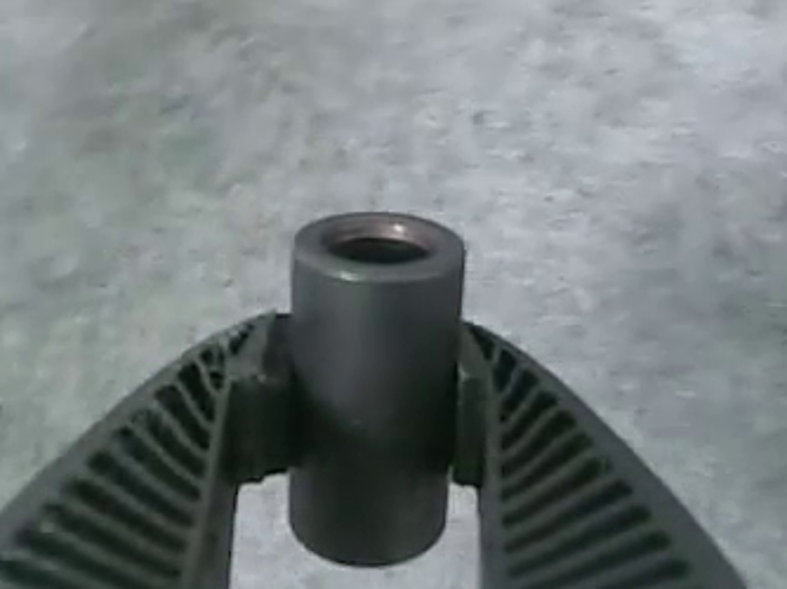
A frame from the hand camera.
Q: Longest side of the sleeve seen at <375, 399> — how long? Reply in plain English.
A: From one end to the other, the sleeve seen at <375, 399> is roughly 4 centimeters.
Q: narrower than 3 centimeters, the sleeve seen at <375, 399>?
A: yep
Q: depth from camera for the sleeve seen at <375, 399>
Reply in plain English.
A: The estimated depth of the sleeve seen at <375, 399> from the camera is 12 centimeters.
